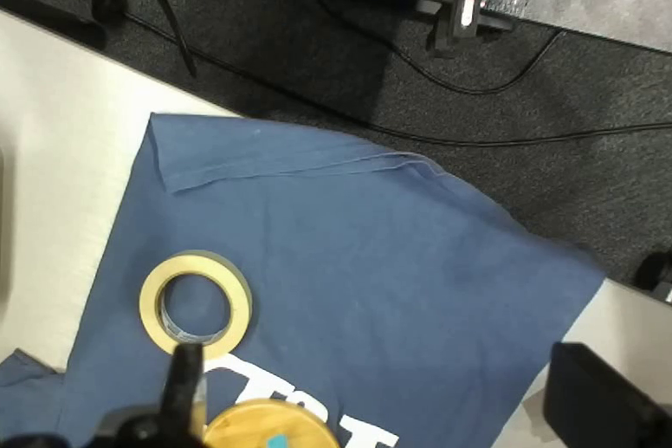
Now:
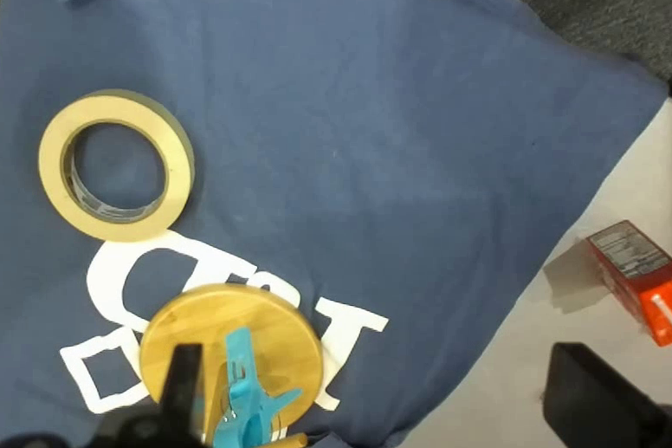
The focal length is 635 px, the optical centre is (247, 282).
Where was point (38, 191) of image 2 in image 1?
[136, 318]
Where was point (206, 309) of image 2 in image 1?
[253, 418]
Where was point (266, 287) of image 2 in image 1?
[301, 403]
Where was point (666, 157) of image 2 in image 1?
[611, 322]
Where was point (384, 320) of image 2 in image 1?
[395, 437]
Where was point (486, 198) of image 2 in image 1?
[473, 344]
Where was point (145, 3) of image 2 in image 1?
[226, 194]
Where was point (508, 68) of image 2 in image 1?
[484, 251]
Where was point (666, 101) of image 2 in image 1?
[605, 281]
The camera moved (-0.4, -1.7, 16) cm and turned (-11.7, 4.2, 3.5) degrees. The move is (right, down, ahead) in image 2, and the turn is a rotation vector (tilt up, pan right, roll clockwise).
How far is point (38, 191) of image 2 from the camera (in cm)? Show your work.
Match in image 1: (136, 318)
Lens distortion: small
Corrected for the turn = (136, 318) rotated by (11.7, -4.2, -3.5) degrees = (85, 196)
Disparity in x = 85 - 38 = 47 px
Pixels from centre = 85 - 247 = -162 px
Depth = (focal length × move right - pixels from centre × move ahead) / disparity = (635 × (-0.4) - (-162) × 16) / 47 = (-254 - (-2592)) / 47 = 2338 / 47 = 49.7 cm
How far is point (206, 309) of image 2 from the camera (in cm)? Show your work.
Match in image 1: (253, 418)
Lens distortion: small
Corrected for the turn = (253, 418) rotated by (11.7, -4.2, -3.5) degrees = (211, 287)
Disparity in y = 287 - 309 = -22 px
Pixels from centre = 287 - 282 = 5 px
Depth = (focal length × move down - pixels from centre × move ahead) / disparity = (635 × (-1.7) - 5 × 16) / (-22) = (-1079.5 - 80) / (-22) = -1159.5 / (-22) = 52.7 cm
